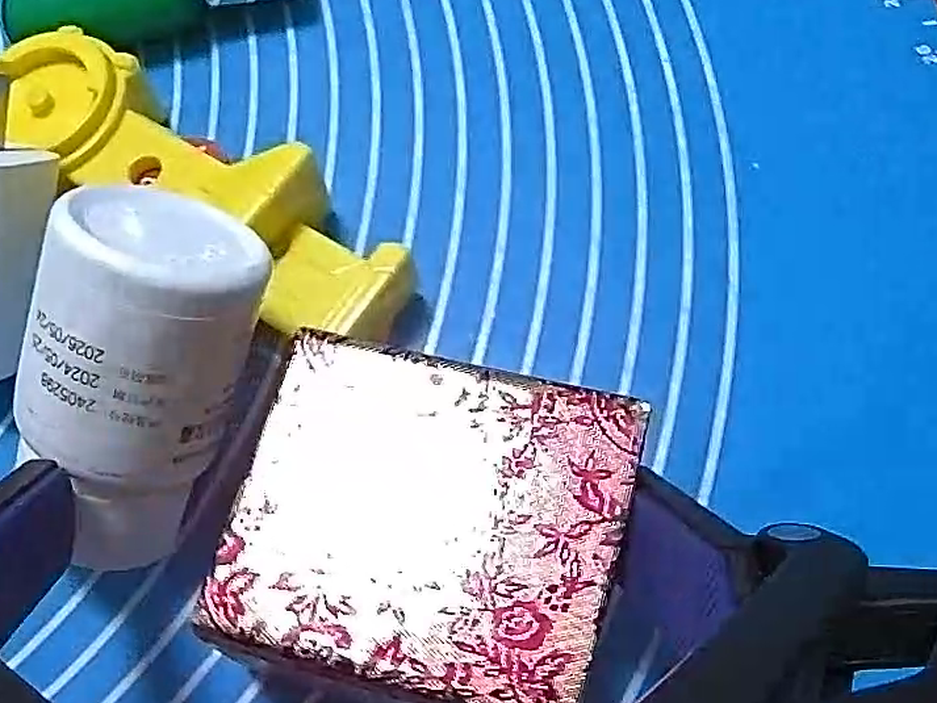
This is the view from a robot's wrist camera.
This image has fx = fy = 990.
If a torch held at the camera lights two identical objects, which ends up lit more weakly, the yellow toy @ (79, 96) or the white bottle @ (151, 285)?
the yellow toy
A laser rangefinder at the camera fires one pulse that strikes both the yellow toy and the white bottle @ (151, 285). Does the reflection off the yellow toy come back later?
yes
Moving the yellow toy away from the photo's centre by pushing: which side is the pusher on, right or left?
right
